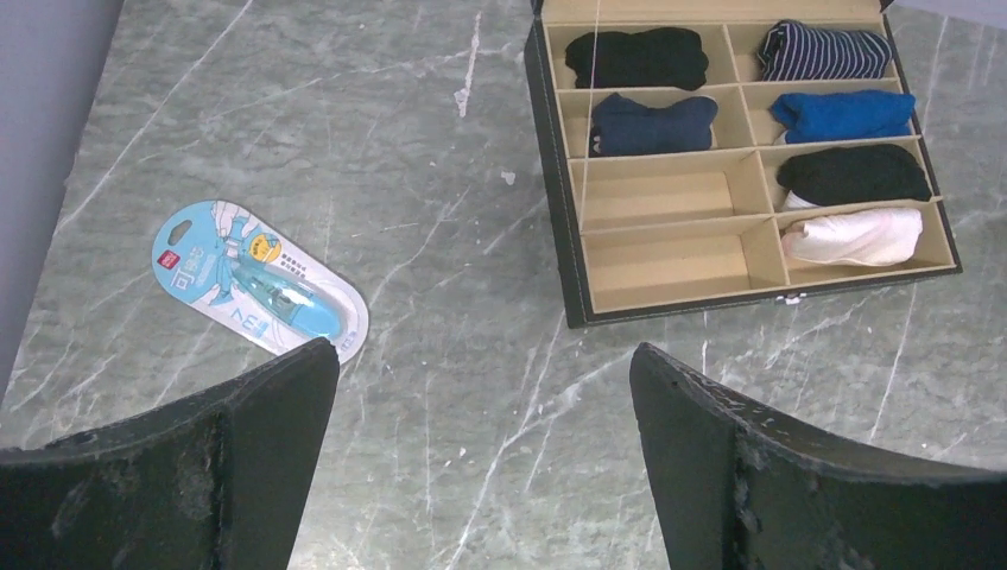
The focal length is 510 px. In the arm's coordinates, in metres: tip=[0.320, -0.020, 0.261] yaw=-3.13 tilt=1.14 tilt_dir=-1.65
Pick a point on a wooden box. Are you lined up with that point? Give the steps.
Wooden box: at (638, 242)
Where the gripper would land if lowered straight down: (434, 388)
Gap right in the picture ≈ 0.162 m
Gap up in the picture ≈ 0.120 m
Picture right, in the arm's axes = (cos(yaw), sin(yaw)) = (cos(-3.13), sin(-3.13)) = (-1.000, -0.012)
Picture up, in the arm's axes = (-sin(yaw), cos(yaw)) = (0.012, -1.000)
Move = gap right × picture right + gap up × picture up = 0.162 × (-1.000, -0.012) + 0.120 × (0.012, -1.000) = (-0.161, -0.122) m
Target = tip + move = (0.320, -0.020) + (-0.161, -0.122) = (0.159, -0.142) m
Distance to move = √((-0.161)² + (-0.122)²) = 0.202 m
Lined up (within 0.02 m)? 0.202 ≥ 0.02, so no
